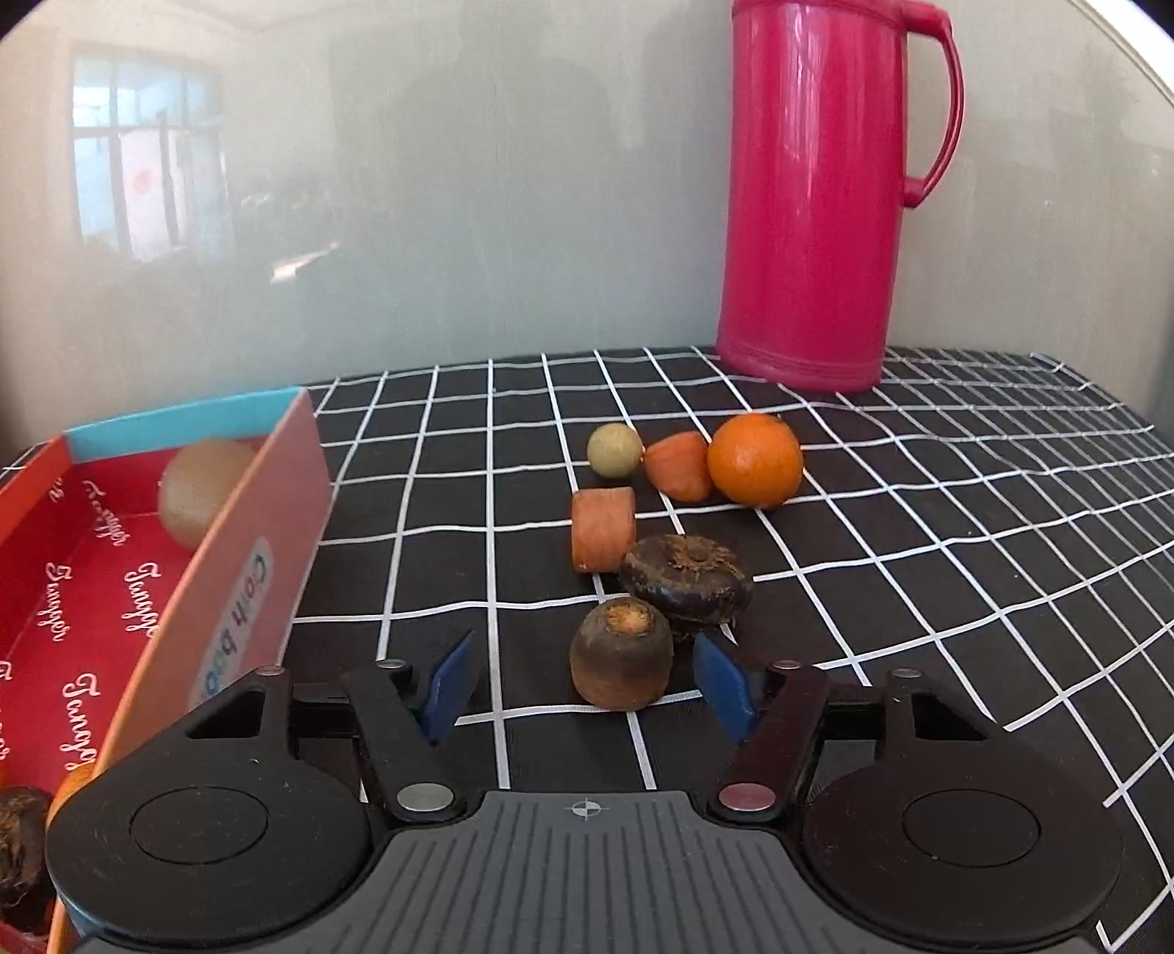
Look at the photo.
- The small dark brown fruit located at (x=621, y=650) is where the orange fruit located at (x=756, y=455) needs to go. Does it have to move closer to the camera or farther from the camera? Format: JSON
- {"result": "closer"}
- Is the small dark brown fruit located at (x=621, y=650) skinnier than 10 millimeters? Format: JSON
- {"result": false}
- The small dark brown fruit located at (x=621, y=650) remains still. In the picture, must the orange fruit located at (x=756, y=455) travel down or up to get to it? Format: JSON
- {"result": "down"}
